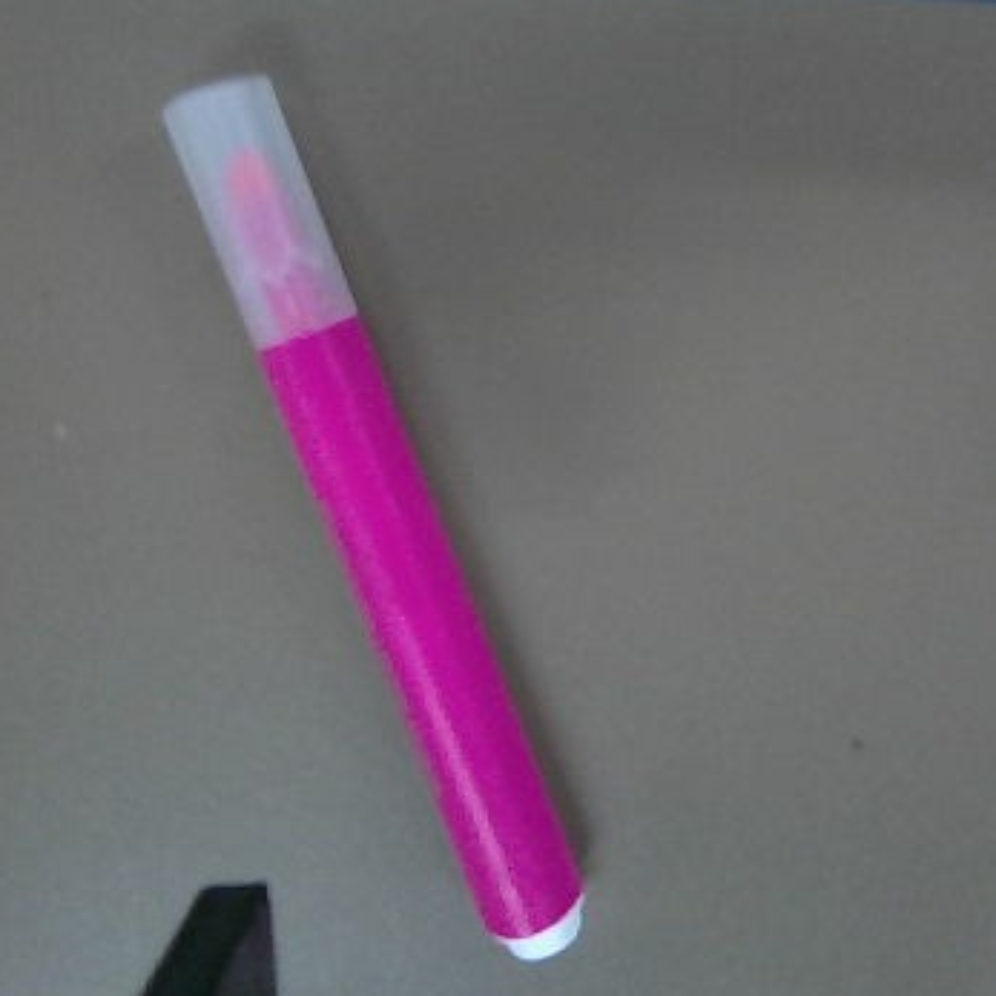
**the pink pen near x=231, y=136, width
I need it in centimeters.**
1.4cm

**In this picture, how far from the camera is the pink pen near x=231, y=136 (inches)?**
7.3in

